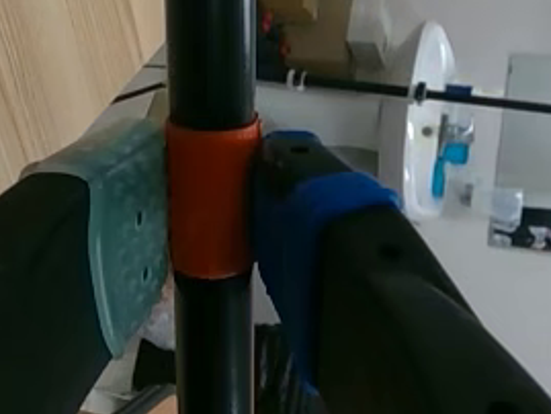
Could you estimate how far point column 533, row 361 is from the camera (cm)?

I'd say 231.6 cm.

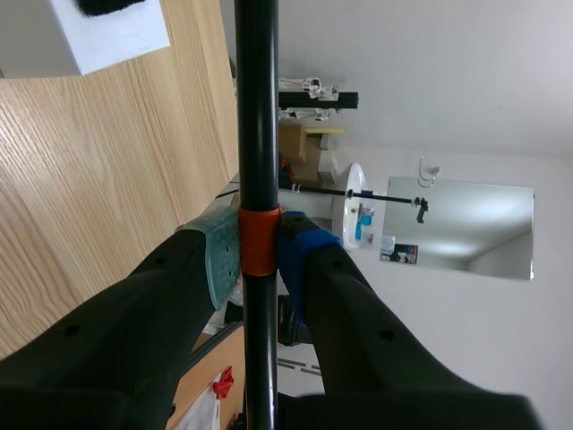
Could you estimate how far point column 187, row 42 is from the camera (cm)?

I'd say 47.2 cm.

